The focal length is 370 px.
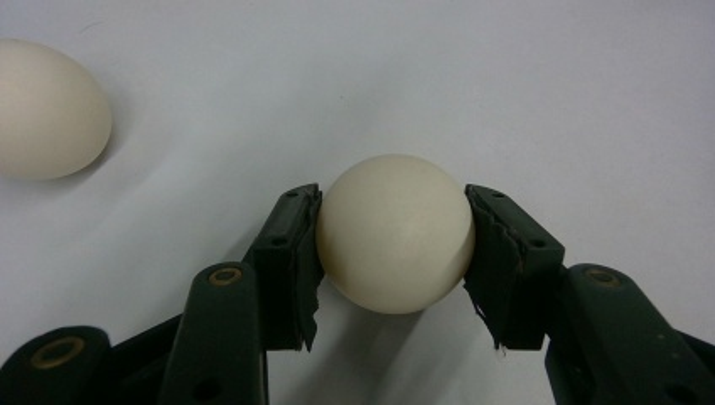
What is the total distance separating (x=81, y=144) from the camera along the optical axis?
109mm

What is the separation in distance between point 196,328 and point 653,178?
0.522 feet

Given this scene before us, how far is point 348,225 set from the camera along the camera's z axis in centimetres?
7.2

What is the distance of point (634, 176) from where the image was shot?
0.443 feet

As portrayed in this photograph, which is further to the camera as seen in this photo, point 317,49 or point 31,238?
point 317,49

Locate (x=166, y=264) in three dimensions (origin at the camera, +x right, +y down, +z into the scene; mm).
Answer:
(-61, 20, 116)

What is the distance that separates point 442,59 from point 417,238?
4.13 inches

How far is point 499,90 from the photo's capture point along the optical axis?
0.144m

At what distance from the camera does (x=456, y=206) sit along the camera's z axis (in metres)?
0.075

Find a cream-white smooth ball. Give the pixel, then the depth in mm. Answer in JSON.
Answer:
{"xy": [393, 233], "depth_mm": 68}

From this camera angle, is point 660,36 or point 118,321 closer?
point 118,321

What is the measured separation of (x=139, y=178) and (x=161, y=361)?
8.2 centimetres

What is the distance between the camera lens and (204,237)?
0.120 meters

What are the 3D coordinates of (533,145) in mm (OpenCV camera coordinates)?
(66, -21, 137)

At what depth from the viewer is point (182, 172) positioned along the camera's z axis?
12.7 cm

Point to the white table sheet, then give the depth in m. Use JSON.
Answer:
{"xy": [505, 83], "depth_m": 0.146}

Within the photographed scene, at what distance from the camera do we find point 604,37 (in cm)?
15.6

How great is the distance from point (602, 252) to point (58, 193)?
186mm

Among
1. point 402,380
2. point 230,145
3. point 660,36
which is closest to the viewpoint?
point 402,380
